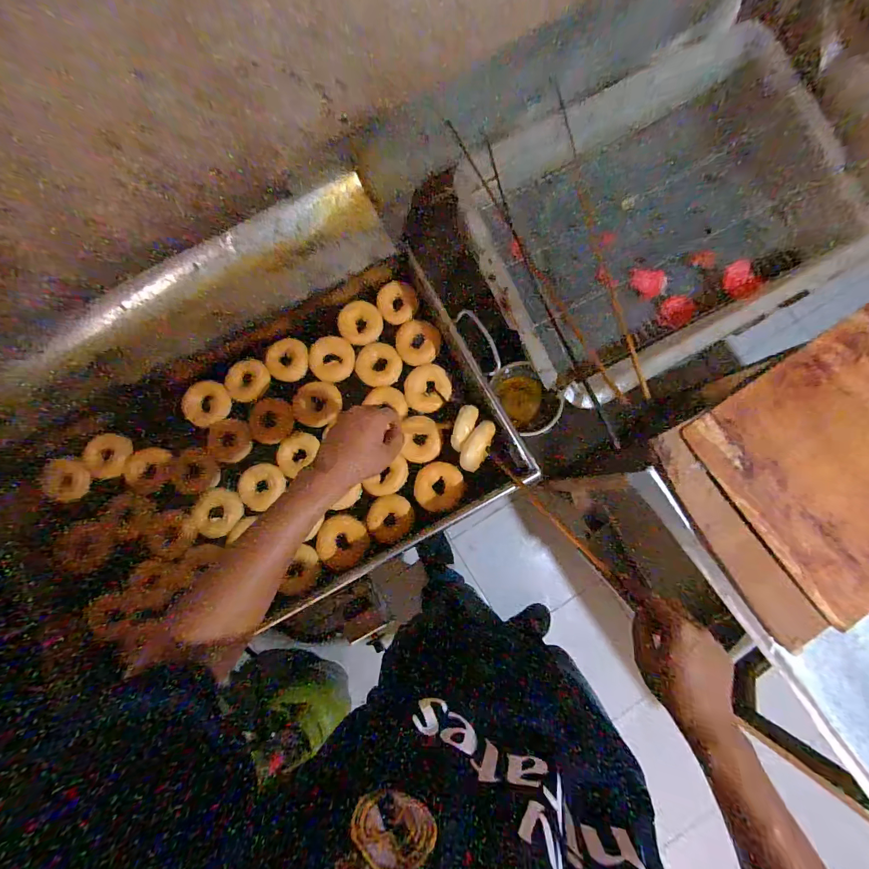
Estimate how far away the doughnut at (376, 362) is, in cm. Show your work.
Endpoints: (354, 365), (402, 365)
Actual size ~ 9.7 cm
Apparent size = 402 - 354 = 48 px
Focal length ~ 400 px
Distance from the camera = focal length * actual size / apparent size = 400 * 9.7 / 48 = 80.8 cm
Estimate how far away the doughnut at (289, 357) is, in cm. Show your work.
Endpoints: (286, 337), (286, 382)
Actual size ~ 9.0 cm
Apparent size = 382 - 337 = 45 px
Distance from the camera = focal length * actual size / apparent size = 400 * 9.0 / 45 = 80.0 cm
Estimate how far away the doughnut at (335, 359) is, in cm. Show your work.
Endpoints: (332, 335), (332, 383)
Actual size ~ 9.6 cm
Apparent size = 383 - 335 = 48 px
Distance from the camera = focal length * actual size / apparent size = 400 * 9.6 / 48 = 80.0 cm
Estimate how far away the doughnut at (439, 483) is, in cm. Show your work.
Endpoints: (413, 487), (465, 487)
Actual size ~ 9.7 cm
Apparent size = 465 - 413 = 52 px
Distance from the camera = focal length * actual size / apparent size = 400 * 9.7 / 52 = 74.6 cm
